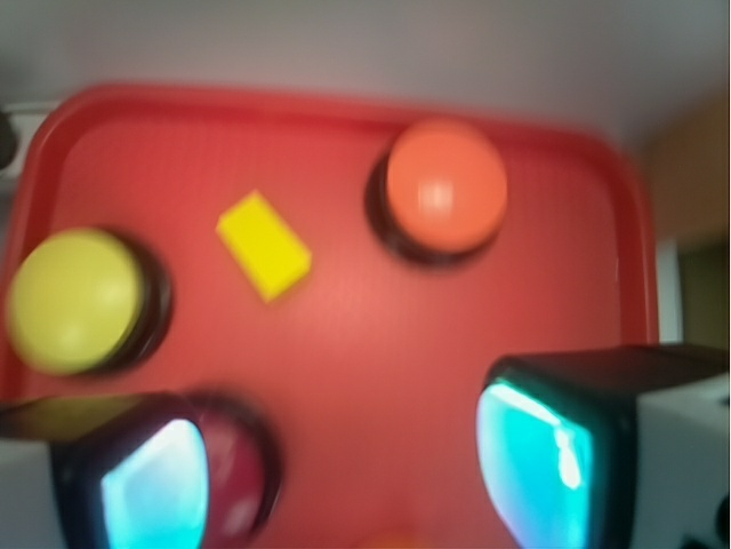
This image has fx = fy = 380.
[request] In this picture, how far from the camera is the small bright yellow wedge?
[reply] 22.5 cm
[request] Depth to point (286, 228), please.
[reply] 23.7 cm
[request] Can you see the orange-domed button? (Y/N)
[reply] Y
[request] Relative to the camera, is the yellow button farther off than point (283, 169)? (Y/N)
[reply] N
